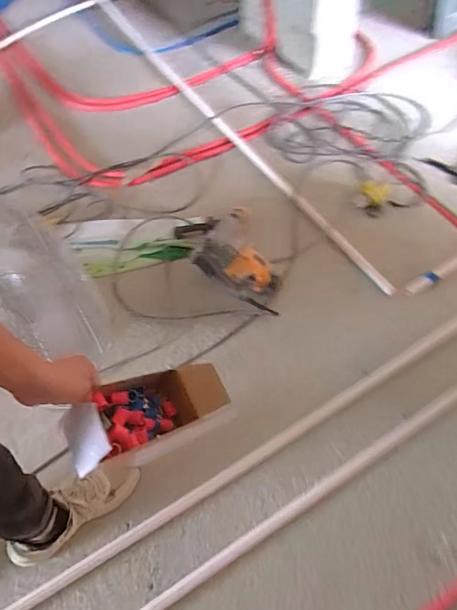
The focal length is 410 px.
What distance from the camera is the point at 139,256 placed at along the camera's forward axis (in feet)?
4.217

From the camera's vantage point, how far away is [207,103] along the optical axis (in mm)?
1643

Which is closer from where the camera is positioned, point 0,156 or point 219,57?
point 0,156

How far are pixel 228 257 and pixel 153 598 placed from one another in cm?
77.0

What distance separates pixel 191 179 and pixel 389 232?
712 mm

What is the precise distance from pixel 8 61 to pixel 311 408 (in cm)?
213.2

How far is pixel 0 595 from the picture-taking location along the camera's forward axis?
32.82 inches

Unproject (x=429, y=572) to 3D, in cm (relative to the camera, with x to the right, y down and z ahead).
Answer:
(38.6, 51.5, 79.4)

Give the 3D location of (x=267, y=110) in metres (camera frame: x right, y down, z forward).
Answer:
(0.151, -0.754, 1.597)

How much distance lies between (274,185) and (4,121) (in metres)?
1.460

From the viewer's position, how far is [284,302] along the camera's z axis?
1.154m

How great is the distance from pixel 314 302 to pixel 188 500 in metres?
0.593

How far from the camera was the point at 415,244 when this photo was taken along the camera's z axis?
1.194 m

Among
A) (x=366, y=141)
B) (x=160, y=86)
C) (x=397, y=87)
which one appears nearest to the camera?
(x=366, y=141)

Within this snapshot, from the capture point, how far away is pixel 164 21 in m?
2.346

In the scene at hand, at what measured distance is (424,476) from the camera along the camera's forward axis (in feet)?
3.178

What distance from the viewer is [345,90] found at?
165.5cm

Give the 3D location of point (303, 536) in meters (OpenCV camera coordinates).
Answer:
(0.156, 0.483, 0.859)

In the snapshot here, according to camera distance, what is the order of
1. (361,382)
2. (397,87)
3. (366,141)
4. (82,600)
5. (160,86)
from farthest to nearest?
(160,86) → (397,87) → (366,141) → (361,382) → (82,600)

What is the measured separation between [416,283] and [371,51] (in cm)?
127.5

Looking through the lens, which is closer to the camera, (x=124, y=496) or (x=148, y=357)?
(x=124, y=496)

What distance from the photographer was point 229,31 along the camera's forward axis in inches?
84.38

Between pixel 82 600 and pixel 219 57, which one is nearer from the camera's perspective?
pixel 82 600
